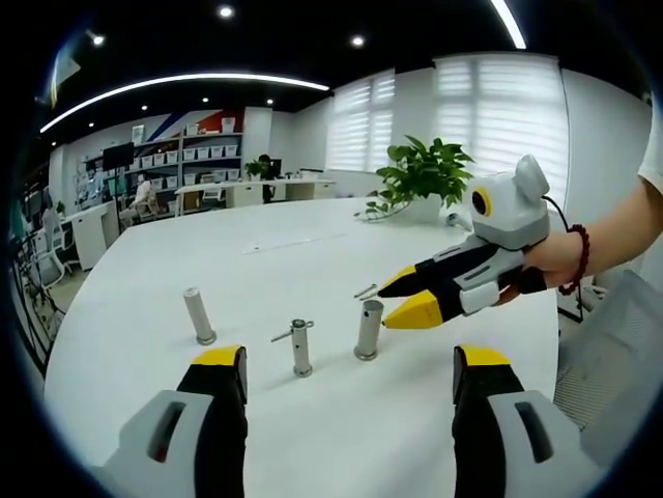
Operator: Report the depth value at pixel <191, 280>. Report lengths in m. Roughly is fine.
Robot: 0.3 m.
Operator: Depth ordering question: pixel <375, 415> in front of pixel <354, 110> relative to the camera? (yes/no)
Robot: Yes.
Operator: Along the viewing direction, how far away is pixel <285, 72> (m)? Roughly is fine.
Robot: 3.1 m.
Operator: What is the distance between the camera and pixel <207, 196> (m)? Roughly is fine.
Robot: 3.9 m.
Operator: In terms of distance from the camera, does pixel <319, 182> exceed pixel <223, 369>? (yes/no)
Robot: Yes.
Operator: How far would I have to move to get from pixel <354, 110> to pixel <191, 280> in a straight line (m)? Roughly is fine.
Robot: 4.1 m.
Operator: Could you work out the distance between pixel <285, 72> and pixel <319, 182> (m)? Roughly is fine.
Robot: 2.6 m.
